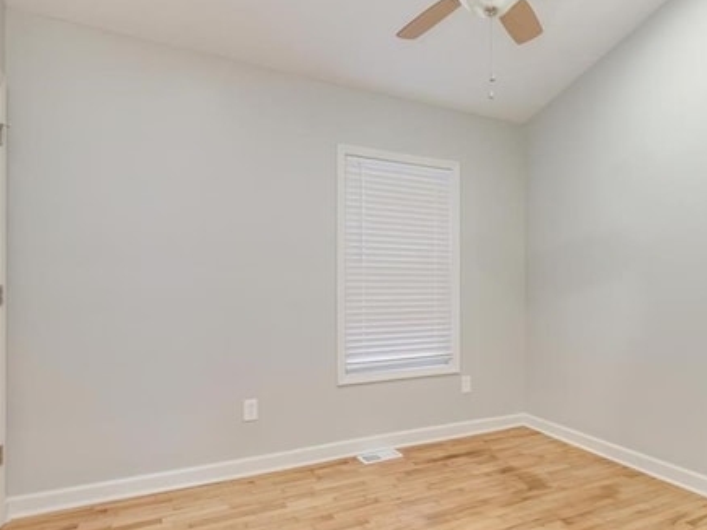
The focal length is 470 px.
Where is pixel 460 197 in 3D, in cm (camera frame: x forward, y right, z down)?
(371, 86, -53)

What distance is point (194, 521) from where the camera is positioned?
95.3 inches

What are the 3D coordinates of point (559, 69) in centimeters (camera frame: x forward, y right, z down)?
(333, 148, -139)

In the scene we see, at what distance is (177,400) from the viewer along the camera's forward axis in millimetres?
2853

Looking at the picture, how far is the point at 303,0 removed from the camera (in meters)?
2.68

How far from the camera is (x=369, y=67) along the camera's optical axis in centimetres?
319

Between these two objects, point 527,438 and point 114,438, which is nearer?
point 114,438

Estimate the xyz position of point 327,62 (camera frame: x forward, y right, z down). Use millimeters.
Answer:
(3138, -147, -1281)

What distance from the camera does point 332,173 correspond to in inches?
130

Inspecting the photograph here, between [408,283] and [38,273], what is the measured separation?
2.23m

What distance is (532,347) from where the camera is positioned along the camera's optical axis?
12.5ft

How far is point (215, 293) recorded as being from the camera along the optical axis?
117 inches

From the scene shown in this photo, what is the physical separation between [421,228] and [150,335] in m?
1.97

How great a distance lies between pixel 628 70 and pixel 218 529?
3666 millimetres

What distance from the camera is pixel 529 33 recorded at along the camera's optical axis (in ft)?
7.23

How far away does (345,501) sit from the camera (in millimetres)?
2558

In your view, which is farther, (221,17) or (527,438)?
(527,438)

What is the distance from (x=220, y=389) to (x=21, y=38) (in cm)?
211

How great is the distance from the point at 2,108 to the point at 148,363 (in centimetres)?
145

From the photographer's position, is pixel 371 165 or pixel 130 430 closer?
pixel 130 430

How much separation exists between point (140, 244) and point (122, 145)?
554mm
